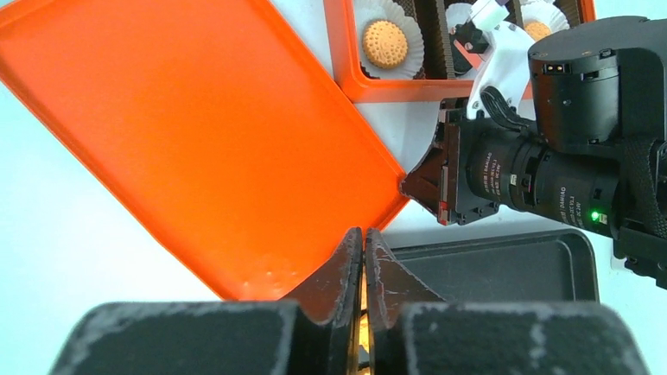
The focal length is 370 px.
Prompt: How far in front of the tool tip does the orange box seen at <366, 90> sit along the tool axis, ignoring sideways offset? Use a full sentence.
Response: Only counting the approach direction, the orange box seen at <366, 90> is forward of the fingertip plane by 20.3 cm.

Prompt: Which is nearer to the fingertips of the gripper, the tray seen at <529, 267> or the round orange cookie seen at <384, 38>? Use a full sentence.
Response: Between the round orange cookie seen at <384, 38> and the tray seen at <529, 267>, the end-of-arm tool is nearest to the round orange cookie.

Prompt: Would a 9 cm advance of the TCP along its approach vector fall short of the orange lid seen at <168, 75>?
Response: Yes.

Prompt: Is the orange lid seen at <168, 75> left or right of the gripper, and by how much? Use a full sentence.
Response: The left/right gap between the gripper fingers and the orange lid seen at <168, 75> measures 16.7 cm to the left.

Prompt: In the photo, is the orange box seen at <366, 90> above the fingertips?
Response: Yes.

